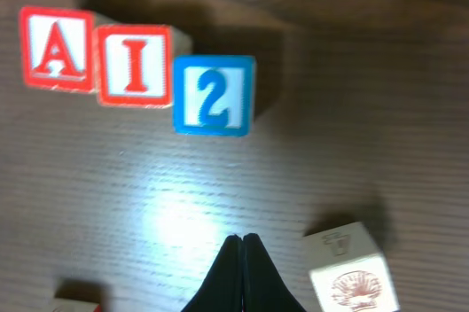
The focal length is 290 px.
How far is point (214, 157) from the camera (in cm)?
14.5
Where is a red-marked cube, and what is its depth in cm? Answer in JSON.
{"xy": [57, 28], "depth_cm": 10.9}
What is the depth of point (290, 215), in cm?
14.8
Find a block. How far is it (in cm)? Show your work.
Location: (350, 275)
Opposite edges: (313, 284), (386, 263)
Span in pixels = √((386 - 313)² + (284 - 263)²) = 76 px
Actual span ≈ 3.1 cm
Distance = focal length × actual span / span in pixels = 290 × 3.1 / 76 = 11.8 cm
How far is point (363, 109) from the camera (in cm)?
13.3
